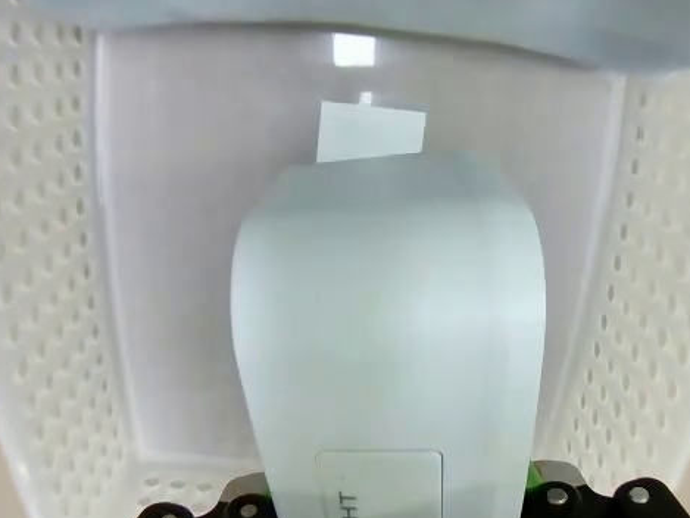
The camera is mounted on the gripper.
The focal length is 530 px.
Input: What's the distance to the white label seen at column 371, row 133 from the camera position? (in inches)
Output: 6.8 inches
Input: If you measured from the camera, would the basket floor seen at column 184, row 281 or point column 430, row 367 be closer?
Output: point column 430, row 367
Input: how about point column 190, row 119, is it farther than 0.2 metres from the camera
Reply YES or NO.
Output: NO
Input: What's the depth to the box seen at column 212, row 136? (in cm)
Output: 17.5 centimetres
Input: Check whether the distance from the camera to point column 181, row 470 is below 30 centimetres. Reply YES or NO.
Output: YES
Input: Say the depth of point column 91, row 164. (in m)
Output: 0.172 metres
